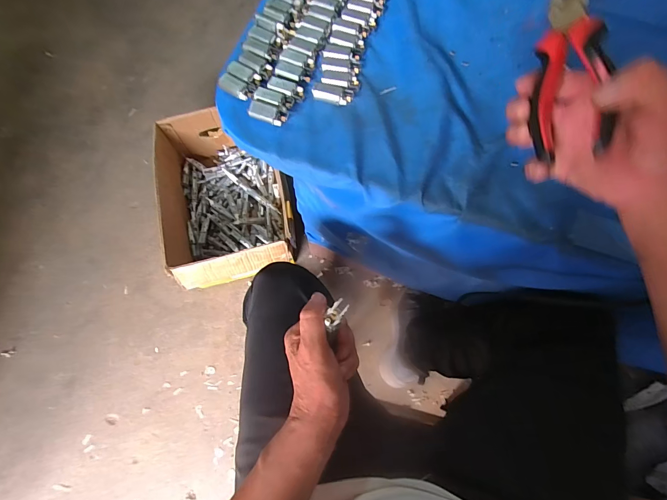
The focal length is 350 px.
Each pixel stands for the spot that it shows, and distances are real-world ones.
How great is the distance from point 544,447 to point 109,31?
5.604ft

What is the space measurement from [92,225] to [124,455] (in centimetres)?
64.1

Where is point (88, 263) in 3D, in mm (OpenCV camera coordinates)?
(-714, 39, 1017)

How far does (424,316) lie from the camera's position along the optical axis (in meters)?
0.791

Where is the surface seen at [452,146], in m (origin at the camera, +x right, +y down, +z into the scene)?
(0.134, -0.117, 0.391)

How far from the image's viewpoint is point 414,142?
39.7cm

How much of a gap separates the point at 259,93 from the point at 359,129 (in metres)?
0.126

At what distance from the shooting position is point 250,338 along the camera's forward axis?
0.480m

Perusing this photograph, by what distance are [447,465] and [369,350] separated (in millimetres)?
526

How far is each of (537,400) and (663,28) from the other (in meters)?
0.515

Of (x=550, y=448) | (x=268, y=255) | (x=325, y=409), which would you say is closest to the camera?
(x=325, y=409)

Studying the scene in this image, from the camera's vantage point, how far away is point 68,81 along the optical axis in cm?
120.9

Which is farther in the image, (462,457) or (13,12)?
(13,12)

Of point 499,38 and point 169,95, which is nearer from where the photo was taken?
point 499,38

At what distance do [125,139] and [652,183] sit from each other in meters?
1.286

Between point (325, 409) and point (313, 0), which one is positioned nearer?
point (325, 409)

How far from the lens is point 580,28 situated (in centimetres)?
26.1

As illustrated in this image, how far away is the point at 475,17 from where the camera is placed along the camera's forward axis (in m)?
0.462

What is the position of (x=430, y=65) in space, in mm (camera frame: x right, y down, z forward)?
(117, -222, 420)

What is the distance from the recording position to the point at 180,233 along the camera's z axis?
37.49 inches

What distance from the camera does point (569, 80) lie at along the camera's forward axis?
281mm

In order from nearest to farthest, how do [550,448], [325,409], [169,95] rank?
1. [325,409]
2. [550,448]
3. [169,95]

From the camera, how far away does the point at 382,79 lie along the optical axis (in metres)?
0.425
